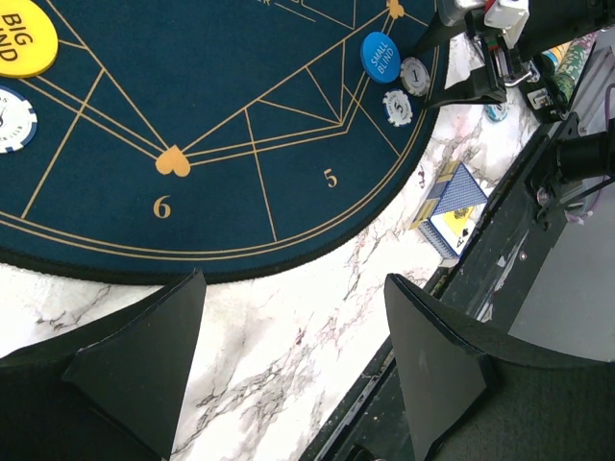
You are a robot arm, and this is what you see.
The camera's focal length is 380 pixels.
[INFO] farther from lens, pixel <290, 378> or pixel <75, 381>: Pixel <290, 378>.
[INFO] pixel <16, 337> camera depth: 220 mm.
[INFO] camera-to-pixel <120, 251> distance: 248 mm.
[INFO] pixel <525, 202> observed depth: 524 mm.
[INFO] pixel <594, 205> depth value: 629 mm.
